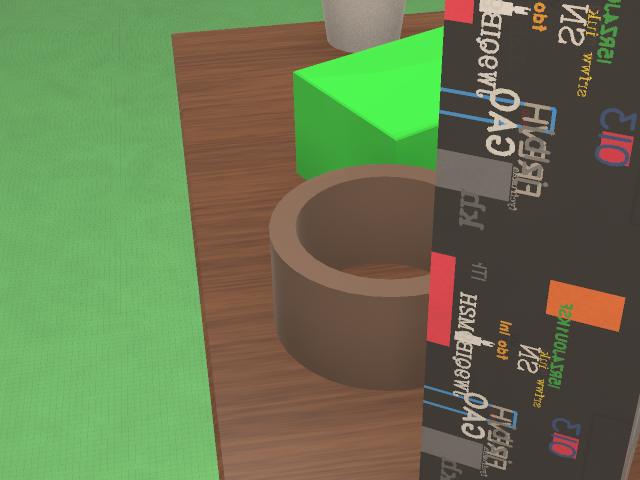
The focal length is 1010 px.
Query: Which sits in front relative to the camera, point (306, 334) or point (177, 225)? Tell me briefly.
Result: Comparing point (306, 334) with point (177, 225), the nearer to the camera is point (306, 334).
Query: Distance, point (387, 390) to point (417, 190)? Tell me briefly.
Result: Taking depth into account, point (387, 390) and point (417, 190) are 9.5 centimetres apart.
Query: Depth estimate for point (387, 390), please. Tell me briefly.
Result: The distance between the lens and point (387, 390) is 40.5 centimetres.
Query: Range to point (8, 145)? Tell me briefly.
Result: Point (8, 145) appears at a camera distance of 186.2 centimetres.
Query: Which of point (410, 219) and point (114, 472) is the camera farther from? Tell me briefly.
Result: Measured from the camera, the farther of point (410, 219) and point (114, 472) is point (114, 472).
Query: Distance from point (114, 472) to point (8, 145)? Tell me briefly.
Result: The real-world distance between point (8, 145) and point (114, 472) is approximately 86.5 centimetres.
